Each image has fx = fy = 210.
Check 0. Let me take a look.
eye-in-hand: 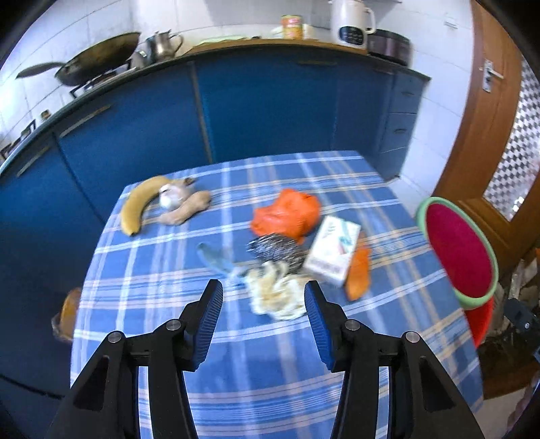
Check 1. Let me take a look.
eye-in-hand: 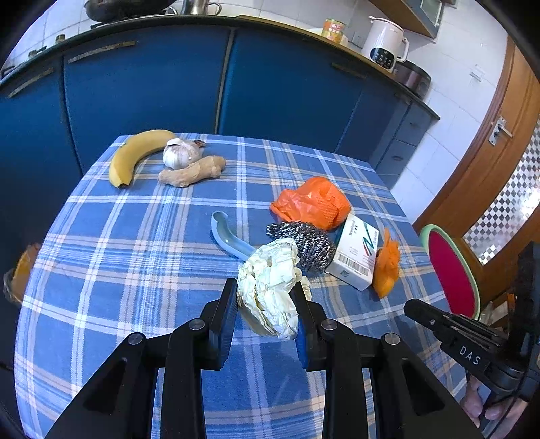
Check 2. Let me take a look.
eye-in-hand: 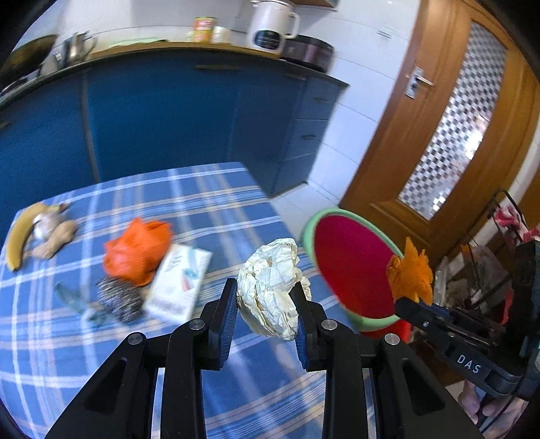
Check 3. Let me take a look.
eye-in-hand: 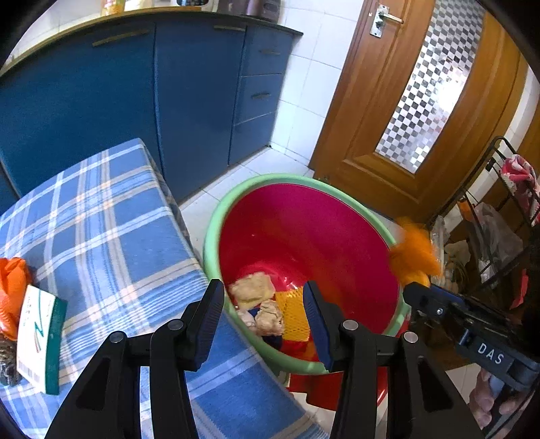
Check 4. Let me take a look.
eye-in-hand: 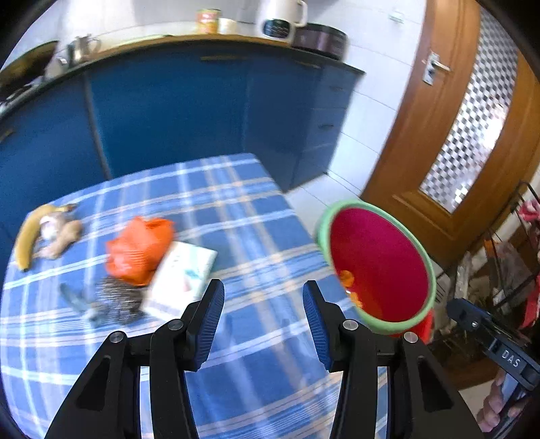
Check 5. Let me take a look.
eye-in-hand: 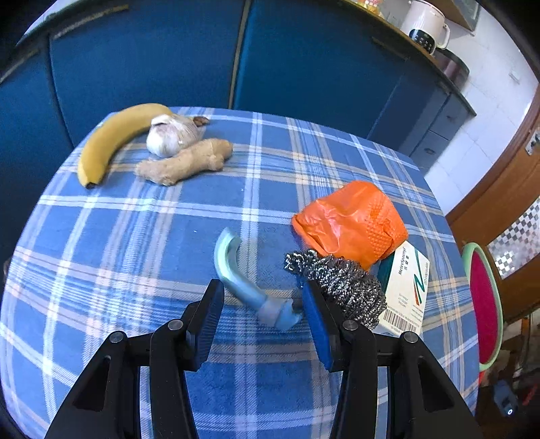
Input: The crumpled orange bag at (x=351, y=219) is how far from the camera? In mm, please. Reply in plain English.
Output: Maybe 135 millimeters.
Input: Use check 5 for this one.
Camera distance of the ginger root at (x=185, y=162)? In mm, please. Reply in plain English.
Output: The camera is 162 millimeters from the ginger root at (x=185, y=162).
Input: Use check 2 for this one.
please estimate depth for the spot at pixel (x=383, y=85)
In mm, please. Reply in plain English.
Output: It's 799 millimeters away.
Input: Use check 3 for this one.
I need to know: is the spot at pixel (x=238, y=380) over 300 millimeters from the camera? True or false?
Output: false
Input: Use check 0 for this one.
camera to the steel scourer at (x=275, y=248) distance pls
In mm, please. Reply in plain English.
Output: About 222 millimeters.
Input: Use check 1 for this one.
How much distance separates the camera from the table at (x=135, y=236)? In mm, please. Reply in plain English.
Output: The camera is 184 millimeters from the table at (x=135, y=236).
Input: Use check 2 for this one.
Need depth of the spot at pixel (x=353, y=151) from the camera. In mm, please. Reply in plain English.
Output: 1139 millimeters or so.
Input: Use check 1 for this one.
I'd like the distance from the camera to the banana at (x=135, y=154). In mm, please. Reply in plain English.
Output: Roughly 240 millimeters.
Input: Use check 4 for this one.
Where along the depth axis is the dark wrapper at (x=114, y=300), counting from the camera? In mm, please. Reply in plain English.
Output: The camera is 148 millimeters from the dark wrapper at (x=114, y=300).
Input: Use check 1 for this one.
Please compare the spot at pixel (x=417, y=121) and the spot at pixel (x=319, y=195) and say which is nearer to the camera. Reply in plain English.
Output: The spot at pixel (x=319, y=195) is nearer the lens.
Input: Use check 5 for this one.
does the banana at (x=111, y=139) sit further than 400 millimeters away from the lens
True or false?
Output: false
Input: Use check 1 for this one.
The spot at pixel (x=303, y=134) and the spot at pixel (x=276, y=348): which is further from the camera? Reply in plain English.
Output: The spot at pixel (x=303, y=134) is further away.
